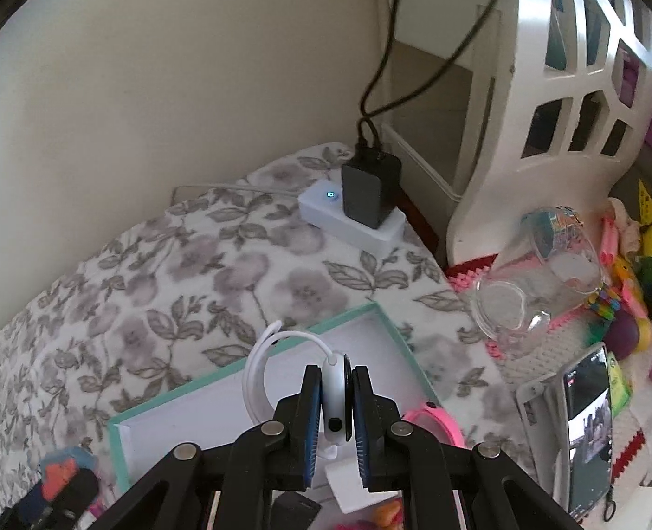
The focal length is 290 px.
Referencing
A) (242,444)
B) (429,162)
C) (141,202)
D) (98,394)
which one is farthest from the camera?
(141,202)

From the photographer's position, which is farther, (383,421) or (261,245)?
(261,245)

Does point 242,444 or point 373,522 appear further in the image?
point 373,522

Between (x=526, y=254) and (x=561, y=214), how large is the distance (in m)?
0.13

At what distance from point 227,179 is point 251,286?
235 millimetres

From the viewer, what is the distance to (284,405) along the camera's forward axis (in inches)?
3.49

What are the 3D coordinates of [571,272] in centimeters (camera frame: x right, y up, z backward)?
(25.8, 0.1, -22.0)

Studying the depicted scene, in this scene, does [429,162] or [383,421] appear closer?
[383,421]

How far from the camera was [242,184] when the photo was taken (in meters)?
0.39

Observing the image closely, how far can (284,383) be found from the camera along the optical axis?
0.747 ft

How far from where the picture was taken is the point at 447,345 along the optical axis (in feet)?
0.76

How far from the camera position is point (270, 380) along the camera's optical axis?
23.0 centimetres

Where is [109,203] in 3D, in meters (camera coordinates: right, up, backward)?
(-0.360, 0.116, -0.370)

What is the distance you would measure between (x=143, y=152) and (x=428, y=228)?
1.508 feet

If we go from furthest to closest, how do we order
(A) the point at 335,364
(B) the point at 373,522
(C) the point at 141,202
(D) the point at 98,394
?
(C) the point at 141,202
(D) the point at 98,394
(B) the point at 373,522
(A) the point at 335,364

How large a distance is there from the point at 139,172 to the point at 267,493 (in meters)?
0.47

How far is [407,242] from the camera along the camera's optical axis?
301 millimetres

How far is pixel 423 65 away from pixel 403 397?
1.520 ft

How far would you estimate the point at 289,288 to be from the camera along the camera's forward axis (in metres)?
0.29

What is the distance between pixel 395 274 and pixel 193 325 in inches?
8.50

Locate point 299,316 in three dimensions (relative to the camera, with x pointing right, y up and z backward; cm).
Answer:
(-2.5, -4.9, -26.6)

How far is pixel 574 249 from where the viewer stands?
22.7 cm

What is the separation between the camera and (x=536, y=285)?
0.17 m
